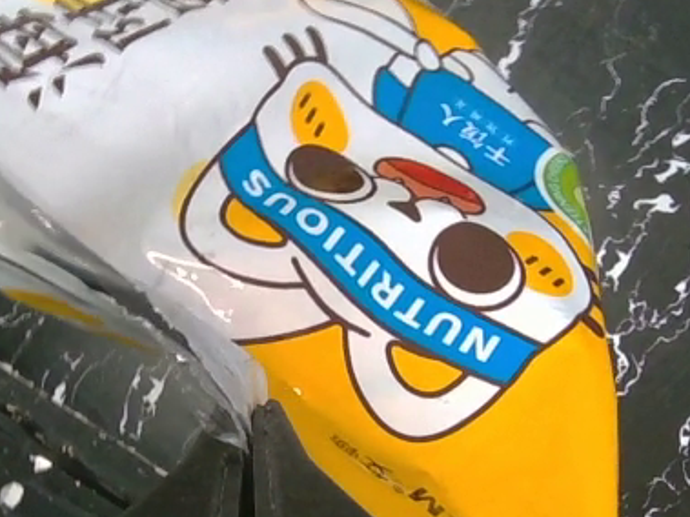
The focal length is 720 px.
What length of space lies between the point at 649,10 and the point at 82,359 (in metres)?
0.359

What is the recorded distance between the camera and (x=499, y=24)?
1.297 feet

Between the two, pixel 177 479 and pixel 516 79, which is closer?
pixel 177 479

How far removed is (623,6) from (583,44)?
0.088 ft

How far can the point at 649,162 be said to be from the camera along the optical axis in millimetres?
409

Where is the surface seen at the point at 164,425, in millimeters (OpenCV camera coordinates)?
(-106, 98, 405)

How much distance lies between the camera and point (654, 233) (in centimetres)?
41.3

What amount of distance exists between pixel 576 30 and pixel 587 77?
2.5 centimetres

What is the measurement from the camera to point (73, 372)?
0.398 metres

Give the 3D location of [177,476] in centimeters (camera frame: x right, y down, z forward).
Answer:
(-2.4, 3.1, 9.6)

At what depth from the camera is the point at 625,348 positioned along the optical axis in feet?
1.375

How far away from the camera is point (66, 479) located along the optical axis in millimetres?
408

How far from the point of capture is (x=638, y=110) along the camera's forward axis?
0.406 metres

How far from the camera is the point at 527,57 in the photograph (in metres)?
0.398

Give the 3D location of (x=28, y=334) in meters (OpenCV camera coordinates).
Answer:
(-0.183, 0.043, 0.393)

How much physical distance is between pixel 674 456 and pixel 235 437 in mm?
385

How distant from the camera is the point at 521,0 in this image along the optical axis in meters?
0.395

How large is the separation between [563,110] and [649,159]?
0.177ft

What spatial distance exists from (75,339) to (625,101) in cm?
32.8
